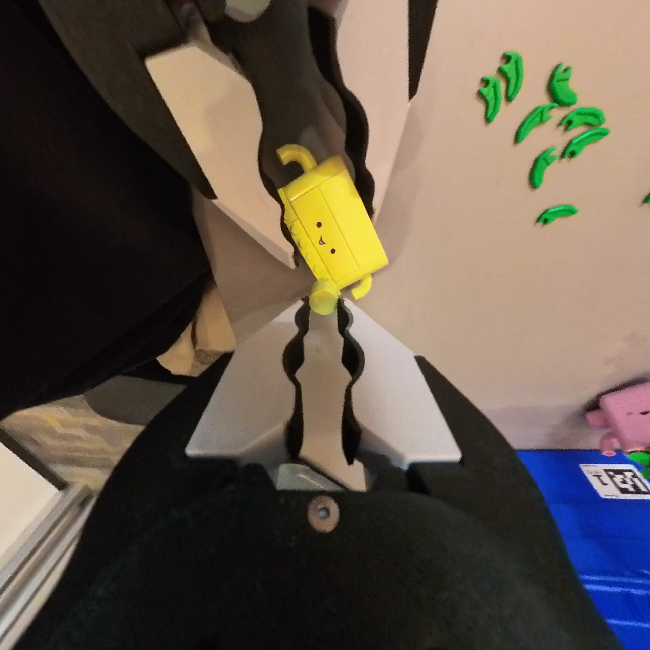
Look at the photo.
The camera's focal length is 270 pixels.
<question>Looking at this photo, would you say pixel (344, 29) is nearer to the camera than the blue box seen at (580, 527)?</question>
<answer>Yes</answer>
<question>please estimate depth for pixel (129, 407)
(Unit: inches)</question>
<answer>Approx. 14.1 inches</answer>
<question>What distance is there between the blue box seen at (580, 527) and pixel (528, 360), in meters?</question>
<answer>Approx. 0.133 meters</answer>
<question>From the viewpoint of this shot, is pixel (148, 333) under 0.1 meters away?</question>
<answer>No</answer>
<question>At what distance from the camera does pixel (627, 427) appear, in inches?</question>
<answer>Approx. 7.8 inches</answer>
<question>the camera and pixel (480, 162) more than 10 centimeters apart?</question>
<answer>Yes</answer>
